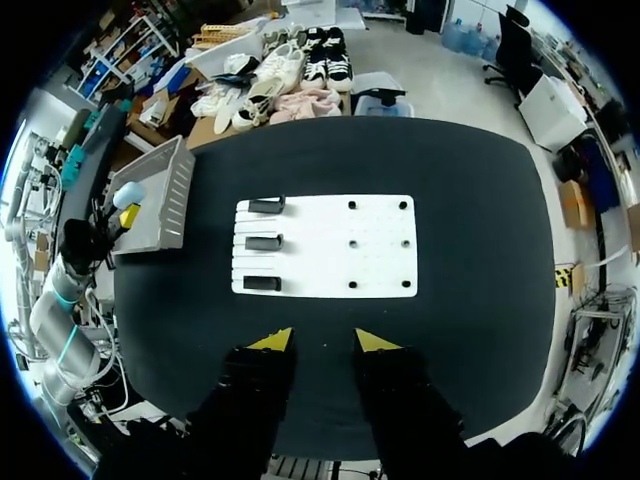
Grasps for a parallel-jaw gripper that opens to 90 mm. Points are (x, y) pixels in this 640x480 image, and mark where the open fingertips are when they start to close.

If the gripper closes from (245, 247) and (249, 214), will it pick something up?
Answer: No

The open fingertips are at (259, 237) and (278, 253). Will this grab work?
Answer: No

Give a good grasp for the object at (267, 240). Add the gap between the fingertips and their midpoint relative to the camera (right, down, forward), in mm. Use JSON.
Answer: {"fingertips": [[268, 258], [269, 232]], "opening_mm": 41, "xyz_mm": [-87, -9, 323]}

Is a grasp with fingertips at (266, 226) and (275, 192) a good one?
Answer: Yes

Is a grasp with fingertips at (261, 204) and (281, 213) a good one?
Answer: No

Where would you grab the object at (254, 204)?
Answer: [[270, 220], [272, 197]]

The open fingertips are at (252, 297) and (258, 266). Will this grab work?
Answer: Yes

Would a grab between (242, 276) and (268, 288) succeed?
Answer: No

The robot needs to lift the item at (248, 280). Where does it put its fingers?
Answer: [[265, 270], [265, 295]]

